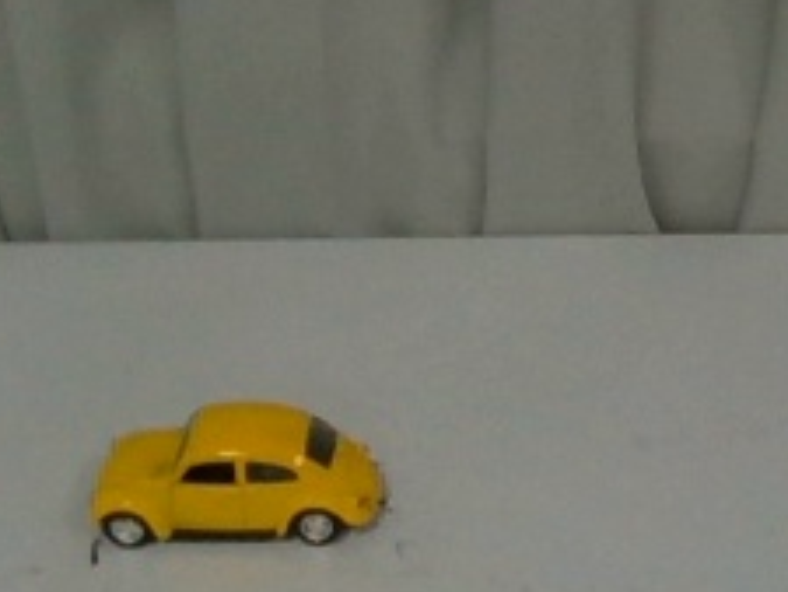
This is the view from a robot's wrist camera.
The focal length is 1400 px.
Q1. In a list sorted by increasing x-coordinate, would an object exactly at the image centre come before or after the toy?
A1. after

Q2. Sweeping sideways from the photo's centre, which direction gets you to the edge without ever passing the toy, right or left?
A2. right

